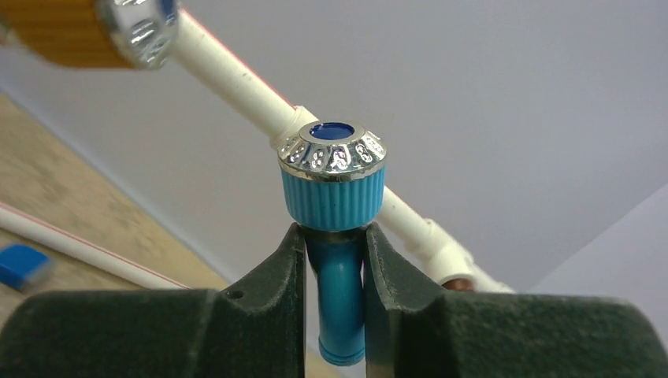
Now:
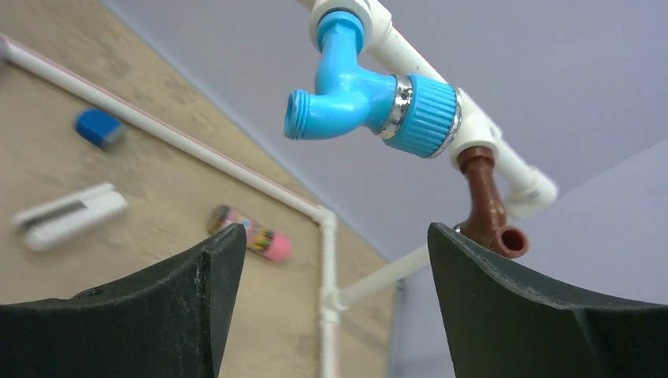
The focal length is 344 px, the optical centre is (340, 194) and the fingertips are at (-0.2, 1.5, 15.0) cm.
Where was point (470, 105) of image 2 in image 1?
[443, 235]
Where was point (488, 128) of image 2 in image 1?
[463, 258]
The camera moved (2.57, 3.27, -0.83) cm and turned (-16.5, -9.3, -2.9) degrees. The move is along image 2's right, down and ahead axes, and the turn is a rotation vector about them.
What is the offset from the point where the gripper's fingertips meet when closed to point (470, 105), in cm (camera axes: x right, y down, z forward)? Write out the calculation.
Match in image 1: (443, 235)
Lens distortion: small
Corrected for the turn = (443, 235) rotated by (16.5, 9.3, 2.9) degrees = (509, 141)
Parallax in x = 509 − 470 = 39 px
Pixels from centre = 509 − 340 = 169 px
Depth = (focal length × move right − pixels from centre × move ahead) / parallax = (344 × 2.57 − 169 × (-0.83)) / 39 = (884.08 − (-140.27)) / 39 = 1024.35 / 39 = 26.3 cm
Right of the camera ≈ 10.0 cm
Down from the camera ≈ -6.9 cm
From the fingertips = (right, down, depth) − fingertips = (10.0, -6.9, 26.3) − (-0.2, 1.5, 15.0) = (10.2, -8.4, 11.3) cm
If I closed now, would that point be between the fingertips? no
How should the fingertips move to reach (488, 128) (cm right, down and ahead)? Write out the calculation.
Match in image 1: (463, 258)
Lens distortion: small
Corrected for the turn = (463, 258) rotated by (16.5, 9.3, 2.9) degrees = (527, 167)
Parallax in x = 527 − 488 = 39 px
Pixels from centre = 527 − 340 = 187 px
Depth = (focal length × move right − pixels from centre × move ahead) / parallax = (344 × 2.57 − 187 × (-0.83)) / 39 = (884.08 − (-155.21)) / 39 = 1039.29 / 39 = 26.6 cm
Right of the camera = (x − centre x) × depth / focal length = (488 − 340) × 26.6 / 344 = 11.4 cm
Down from the camera = (y − centre y) × depth / focal length = (128 − 194) × 26.6 / 344 = -5.1 cm
From the fingertips = (right, down, depth) − fingertips = (11.4, -5.1, 26.6) − (-0.2, 1.5, 15.0) = (11.6, -6.6, 11.6) cm
If I closed now, would that point be between the fingertips? no
